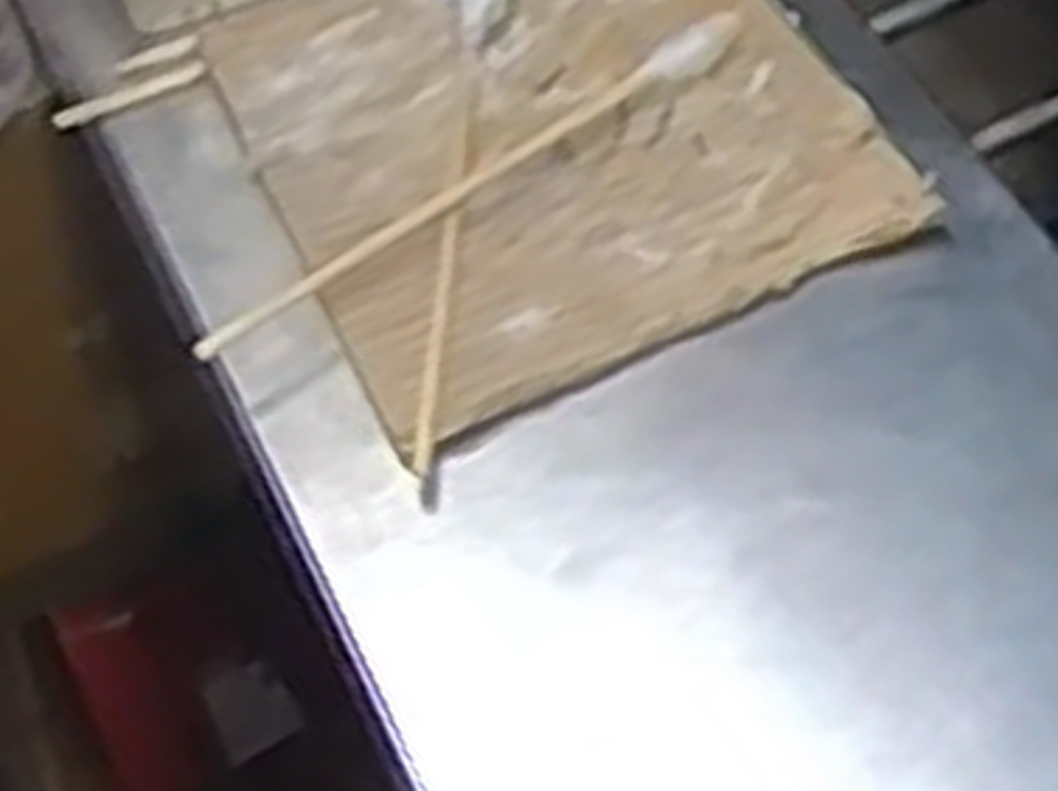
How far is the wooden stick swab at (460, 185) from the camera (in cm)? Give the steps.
Edges: (197, 359), (740, 21)
True size ≈ 19.5 cm
Size in the image = √((740 - 197)² + (359 - 21)²) = 640 px
Focal length ≈ 2130 px
Depth = focal length × true size / size in the image = 2130 × 19.5 / 640 = 64.9 cm
